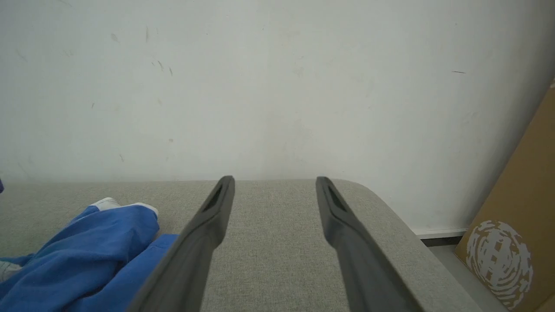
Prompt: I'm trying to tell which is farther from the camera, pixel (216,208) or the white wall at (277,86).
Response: white wall at (277,86)

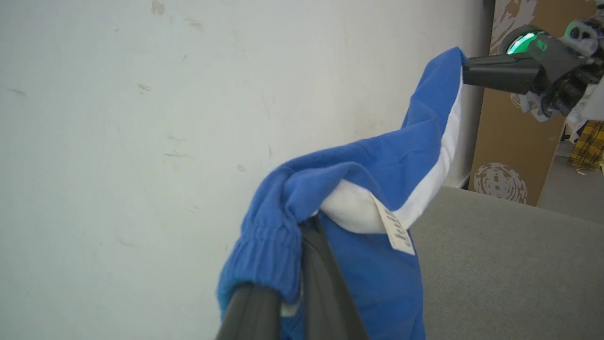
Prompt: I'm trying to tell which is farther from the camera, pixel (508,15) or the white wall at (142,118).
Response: pixel (508,15)

